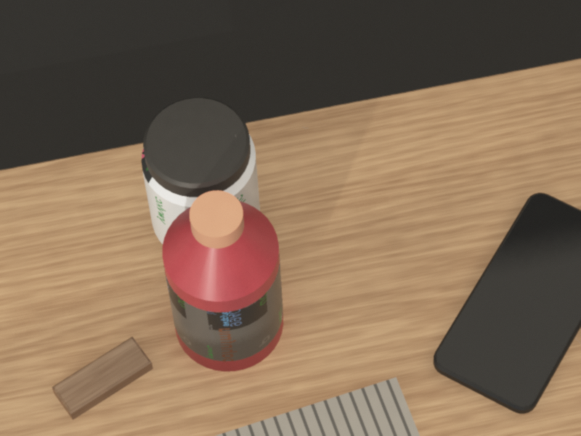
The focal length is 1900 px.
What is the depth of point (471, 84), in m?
1.259
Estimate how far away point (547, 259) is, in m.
1.184
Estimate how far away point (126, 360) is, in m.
1.153
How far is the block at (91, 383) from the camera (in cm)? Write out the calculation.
True size: about 5.8 cm
Edge pixels: (62, 403), (143, 351)
Apparent size = sqrt((143 - 62)^2 + (403 - 351)^2) = 96 px
Depth = focal length * true size / apparent size = 1900 * 5.8 / 96 = 114.8 cm
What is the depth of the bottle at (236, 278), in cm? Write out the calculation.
True size: about 6.5 cm
Edge pixels: (168, 290), (279, 271)
Apparent size = sqrt((279 - 168)^2 + (290 - 271)^2) = 113 px
Depth = focal length * true size / apparent size = 1900 * 6.5 / 113 = 109.3 cm
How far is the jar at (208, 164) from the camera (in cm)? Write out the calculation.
True size: about 6.8 cm
Edge pixels: (144, 176), (255, 156)
Apparent size = sqrt((255 - 144)^2 + (176 - 156)^2) = 113 px
Depth = focal length * true size / apparent size = 1900 * 6.8 / 113 = 114.3 cm
